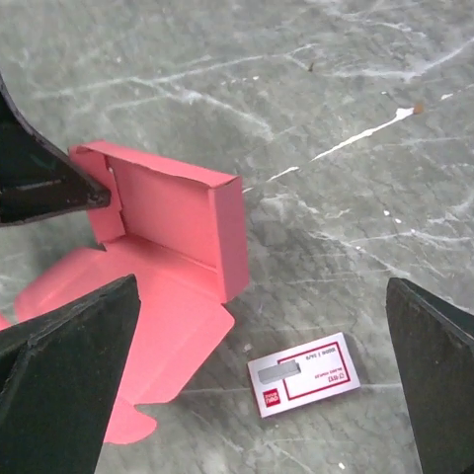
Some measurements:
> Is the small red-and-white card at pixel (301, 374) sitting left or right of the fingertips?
right
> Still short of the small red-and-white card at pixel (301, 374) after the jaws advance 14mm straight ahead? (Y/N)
Y
